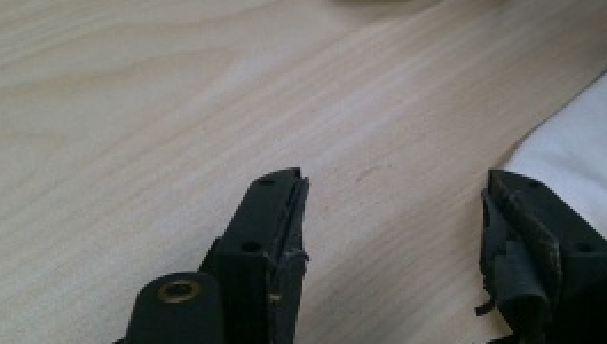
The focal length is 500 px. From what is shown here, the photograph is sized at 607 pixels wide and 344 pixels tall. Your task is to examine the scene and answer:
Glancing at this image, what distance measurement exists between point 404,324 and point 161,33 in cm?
11.7

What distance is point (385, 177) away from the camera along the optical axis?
0.143 meters

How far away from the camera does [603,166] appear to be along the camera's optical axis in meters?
0.146

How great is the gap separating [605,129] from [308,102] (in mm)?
98

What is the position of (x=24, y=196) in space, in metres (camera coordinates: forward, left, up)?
(0.133, 0.070, -0.006)

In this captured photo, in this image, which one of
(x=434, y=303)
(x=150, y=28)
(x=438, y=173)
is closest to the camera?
(x=434, y=303)

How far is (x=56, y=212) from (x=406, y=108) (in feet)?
0.338

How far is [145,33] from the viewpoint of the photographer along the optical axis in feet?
0.541

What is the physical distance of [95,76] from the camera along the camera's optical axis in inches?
6.08

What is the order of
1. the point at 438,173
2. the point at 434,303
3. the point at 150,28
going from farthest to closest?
the point at 150,28
the point at 438,173
the point at 434,303

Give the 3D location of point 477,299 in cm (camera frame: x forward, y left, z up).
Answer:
(12.6, -4.6, -3.3)

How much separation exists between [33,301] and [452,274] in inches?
4.02

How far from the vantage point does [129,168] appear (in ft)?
0.457

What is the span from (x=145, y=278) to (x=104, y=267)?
0.034ft

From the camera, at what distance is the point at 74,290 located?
12.2 cm

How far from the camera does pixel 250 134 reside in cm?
14.8

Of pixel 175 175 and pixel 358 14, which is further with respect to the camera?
pixel 358 14

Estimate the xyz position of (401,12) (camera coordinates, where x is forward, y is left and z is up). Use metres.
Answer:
(0.180, -0.036, 0.058)

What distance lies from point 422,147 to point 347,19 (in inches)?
2.24

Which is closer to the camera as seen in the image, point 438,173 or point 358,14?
point 438,173

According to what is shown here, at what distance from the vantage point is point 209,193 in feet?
0.449

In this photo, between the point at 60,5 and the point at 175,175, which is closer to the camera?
the point at 175,175

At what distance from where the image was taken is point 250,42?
0.545 ft
